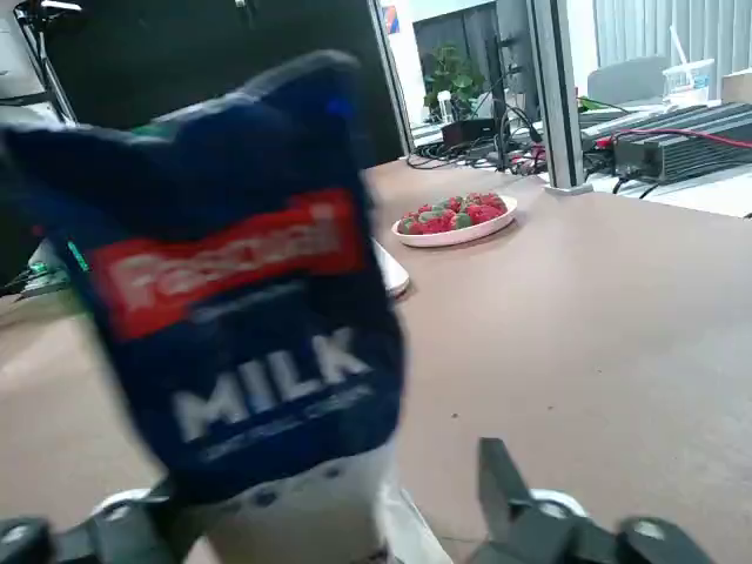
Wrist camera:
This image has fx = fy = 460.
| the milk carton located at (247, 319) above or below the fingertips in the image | Above |
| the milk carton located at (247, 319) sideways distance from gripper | 1.8 cm left |
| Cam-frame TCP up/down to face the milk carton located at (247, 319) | Up |
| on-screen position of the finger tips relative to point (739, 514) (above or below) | Above |
